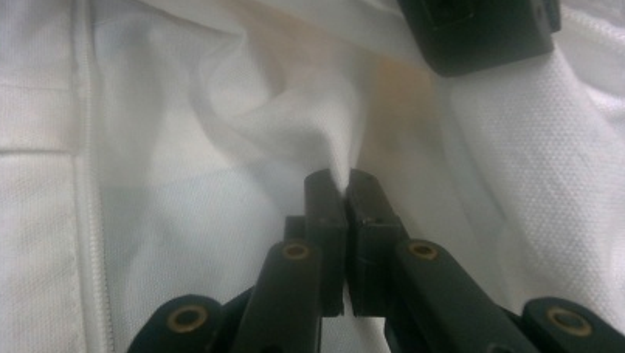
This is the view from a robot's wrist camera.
> farther from camera: the point at (47, 288) than the point at (117, 95)?
no
> What's the camera's distance to the point at (86, 329) (inches)? Round it. Don't use digits.
four inches
> Would you say the point at (307, 183) is behind the point at (385, 251), depth-wise, from the camera's view?
yes
> The point at (307, 183) from the point at (47, 288), distance (inches)? Round it. Don't use digits.
three inches
> Estimate how far from the lens the point at (126, 31) is. (Unit: inches) Round it. Don't use digits.
five inches
> In this picture, how far from the camera is the point at (86, 287) (inches)? Round it. Don't use digits.
four inches
